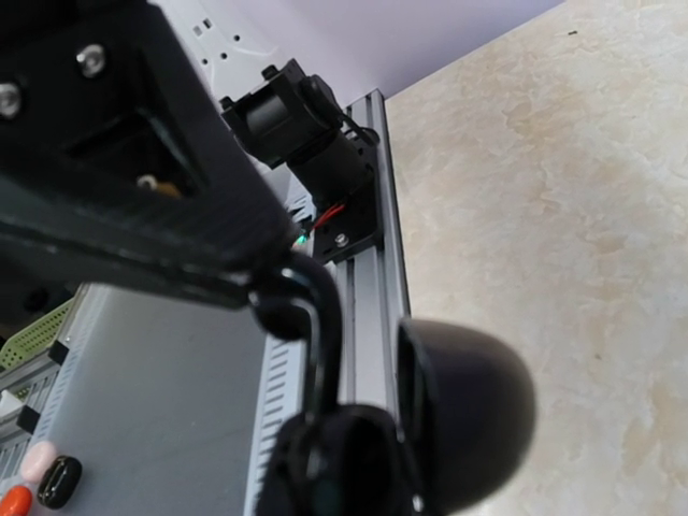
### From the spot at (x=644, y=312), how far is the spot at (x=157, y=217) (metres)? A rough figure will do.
0.27

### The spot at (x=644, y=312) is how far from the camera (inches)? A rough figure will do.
11

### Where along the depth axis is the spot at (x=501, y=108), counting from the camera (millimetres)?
499

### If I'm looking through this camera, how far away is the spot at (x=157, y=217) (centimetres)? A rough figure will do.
9

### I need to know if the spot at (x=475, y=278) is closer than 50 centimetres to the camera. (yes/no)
yes

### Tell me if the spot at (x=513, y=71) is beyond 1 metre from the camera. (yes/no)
no

